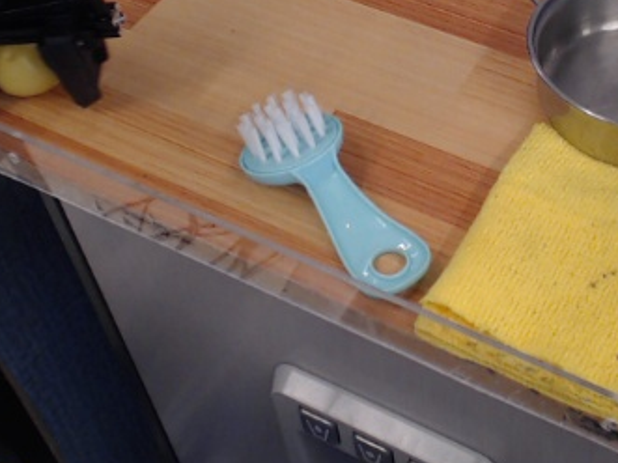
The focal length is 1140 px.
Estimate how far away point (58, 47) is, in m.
0.42
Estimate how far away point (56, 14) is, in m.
0.42
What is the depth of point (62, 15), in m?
0.42
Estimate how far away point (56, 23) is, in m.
0.42
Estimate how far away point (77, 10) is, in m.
0.43
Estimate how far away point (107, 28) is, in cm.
43.0
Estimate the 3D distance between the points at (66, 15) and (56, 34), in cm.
0.8
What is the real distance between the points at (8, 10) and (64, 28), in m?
0.02
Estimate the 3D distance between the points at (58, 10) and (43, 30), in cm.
0.9
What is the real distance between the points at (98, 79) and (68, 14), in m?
0.05
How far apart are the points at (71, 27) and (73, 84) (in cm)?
3.2
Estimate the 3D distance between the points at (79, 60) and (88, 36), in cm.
1.0
